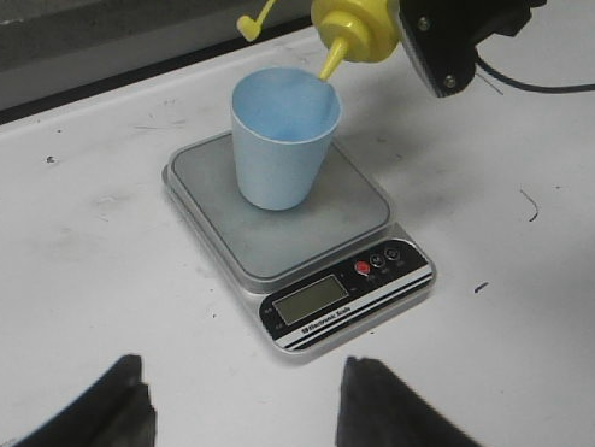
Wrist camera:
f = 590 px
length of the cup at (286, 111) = 4 inches
